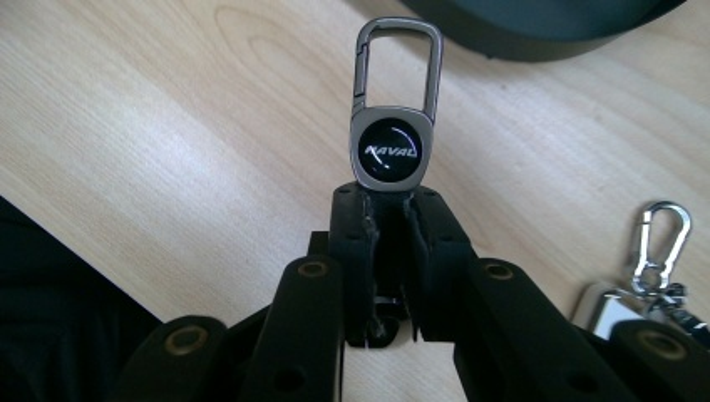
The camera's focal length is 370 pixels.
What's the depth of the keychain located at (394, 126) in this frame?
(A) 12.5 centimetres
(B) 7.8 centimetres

B

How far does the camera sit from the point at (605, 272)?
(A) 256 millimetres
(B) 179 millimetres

B

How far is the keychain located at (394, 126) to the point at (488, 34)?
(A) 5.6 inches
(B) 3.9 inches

B

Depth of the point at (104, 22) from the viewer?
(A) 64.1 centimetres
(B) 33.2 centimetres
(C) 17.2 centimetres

C

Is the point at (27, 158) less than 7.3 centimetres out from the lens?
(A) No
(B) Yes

A

